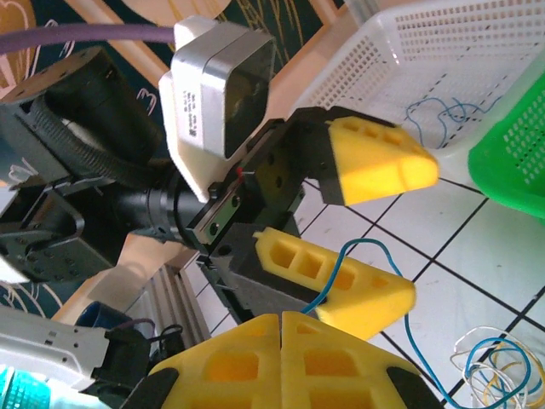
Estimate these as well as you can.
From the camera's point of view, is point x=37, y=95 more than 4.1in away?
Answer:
Yes
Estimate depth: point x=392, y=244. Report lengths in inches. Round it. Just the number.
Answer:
17
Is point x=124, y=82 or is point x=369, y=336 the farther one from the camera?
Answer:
point x=124, y=82
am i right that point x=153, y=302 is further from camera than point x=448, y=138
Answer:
Yes
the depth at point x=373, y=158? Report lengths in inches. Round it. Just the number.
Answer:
7
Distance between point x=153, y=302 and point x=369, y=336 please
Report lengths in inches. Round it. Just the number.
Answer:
26
